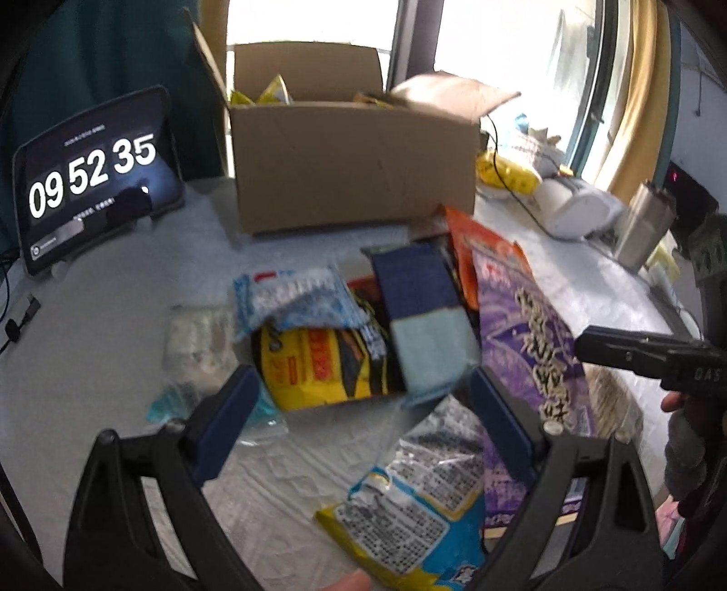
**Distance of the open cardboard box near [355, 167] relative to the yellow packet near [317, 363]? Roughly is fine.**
17 cm

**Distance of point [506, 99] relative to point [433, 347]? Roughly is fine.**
34 cm

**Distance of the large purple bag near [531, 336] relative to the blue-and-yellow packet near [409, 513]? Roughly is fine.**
13 cm

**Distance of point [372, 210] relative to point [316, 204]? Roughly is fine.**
5 cm

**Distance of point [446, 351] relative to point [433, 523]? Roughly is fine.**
10 cm

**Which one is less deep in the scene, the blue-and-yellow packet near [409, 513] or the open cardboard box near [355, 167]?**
the blue-and-yellow packet

